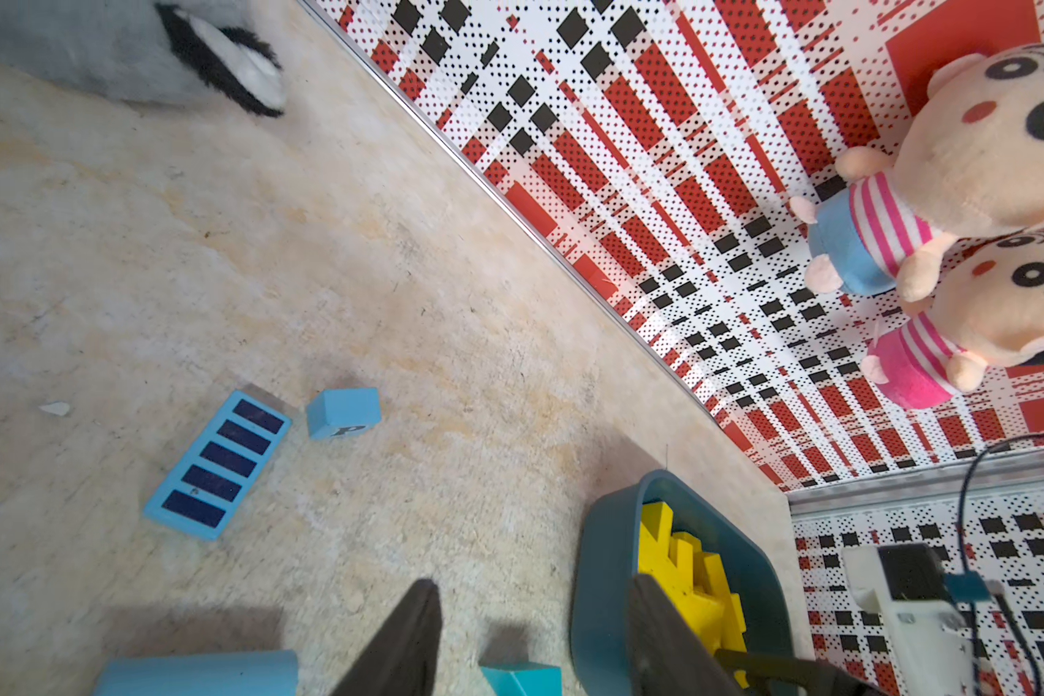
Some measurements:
Hey, which is nearer the camera, the blue-grey bin at (608,552) or the blue cube at (343,412)? Answer in a sentence. That would be the blue cube.
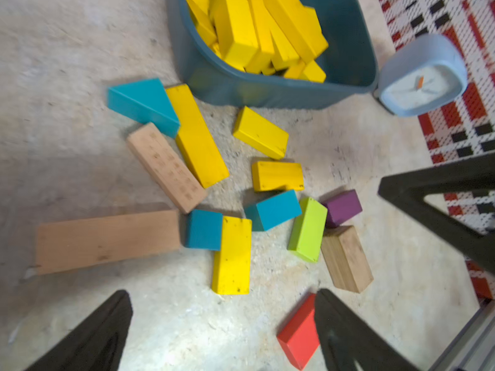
Hey, which is nearer the camera, the small yellow block at (258,133) or the teal plastic bin at (219,84)? Answer in a sentence. That would be the teal plastic bin.
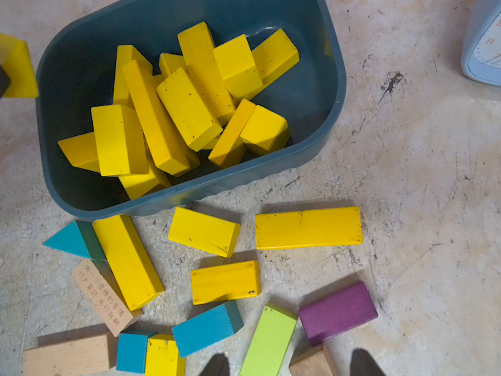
Hey, which is nearer the camera, the short yellow wooden block at (126,253) or the purple block at (344,309)? Answer in a sentence. That would be the purple block.
